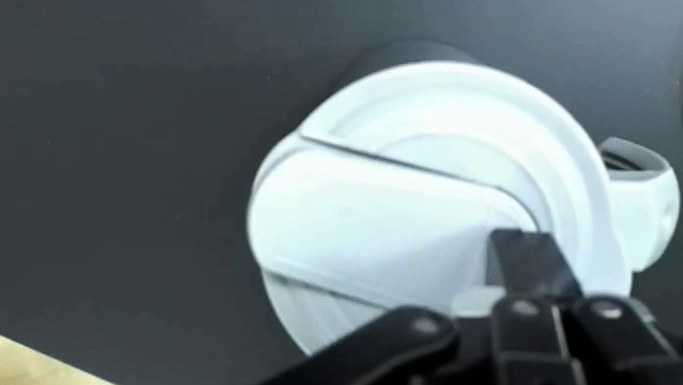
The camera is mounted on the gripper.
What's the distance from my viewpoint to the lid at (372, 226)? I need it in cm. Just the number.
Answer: 16.8
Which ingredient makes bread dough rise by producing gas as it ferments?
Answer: Yeast
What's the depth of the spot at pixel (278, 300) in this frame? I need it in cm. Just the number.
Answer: 17.7
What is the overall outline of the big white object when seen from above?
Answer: It is roughly round, with a spout-like bulge on one side.
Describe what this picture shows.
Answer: A white jug-like container with a handle is seen from above on a dark surface, with black gripper fingers reaching over it.
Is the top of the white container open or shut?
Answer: It is shut.
